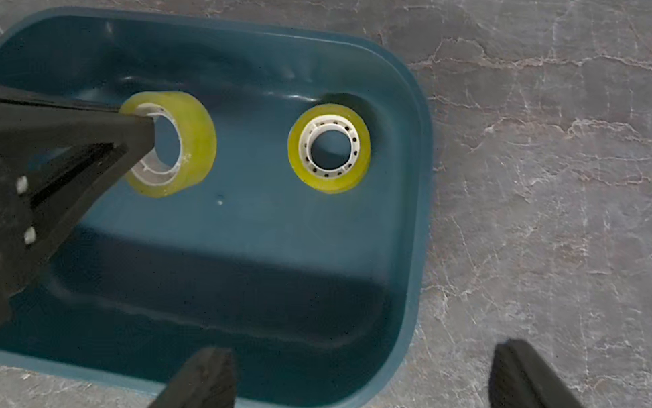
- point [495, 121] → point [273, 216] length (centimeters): 14.7
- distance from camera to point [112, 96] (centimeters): 30.4
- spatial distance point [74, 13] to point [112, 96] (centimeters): 6.6
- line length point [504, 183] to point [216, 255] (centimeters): 17.8
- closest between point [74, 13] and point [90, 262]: point [74, 13]
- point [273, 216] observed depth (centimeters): 28.2
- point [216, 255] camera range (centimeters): 28.6
